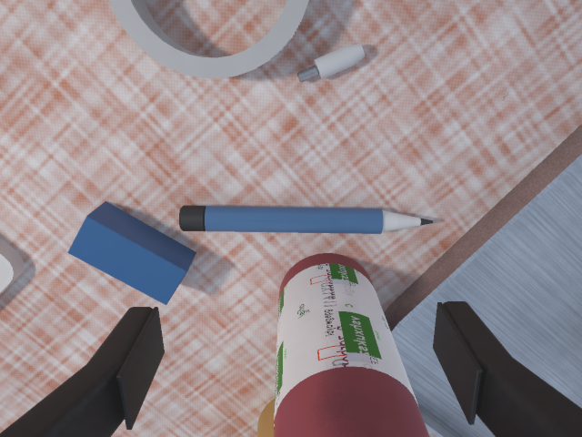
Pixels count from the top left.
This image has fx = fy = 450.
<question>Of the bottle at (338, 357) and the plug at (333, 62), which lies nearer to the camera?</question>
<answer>the bottle</answer>
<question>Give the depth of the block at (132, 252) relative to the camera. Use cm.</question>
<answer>24.2 cm</answer>
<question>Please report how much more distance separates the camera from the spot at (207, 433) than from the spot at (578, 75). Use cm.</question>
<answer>8.1 cm</answer>
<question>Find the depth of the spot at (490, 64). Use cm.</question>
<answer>23.6 cm</answer>
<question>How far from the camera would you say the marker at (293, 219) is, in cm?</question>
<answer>25.0 cm</answer>
